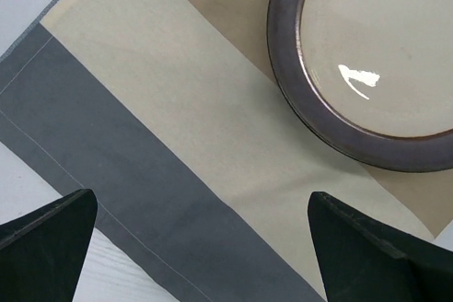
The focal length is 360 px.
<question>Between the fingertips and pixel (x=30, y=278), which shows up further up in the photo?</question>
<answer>The fingertips</answer>
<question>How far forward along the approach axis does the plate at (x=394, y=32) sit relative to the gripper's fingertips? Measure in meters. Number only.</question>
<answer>0.182</answer>
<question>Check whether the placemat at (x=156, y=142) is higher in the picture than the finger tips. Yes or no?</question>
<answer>Yes</answer>
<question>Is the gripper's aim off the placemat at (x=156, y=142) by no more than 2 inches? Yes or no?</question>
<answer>No</answer>
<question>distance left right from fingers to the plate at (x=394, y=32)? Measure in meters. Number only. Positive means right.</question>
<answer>+0.151</answer>
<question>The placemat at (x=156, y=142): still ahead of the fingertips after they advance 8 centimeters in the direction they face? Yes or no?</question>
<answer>Yes</answer>
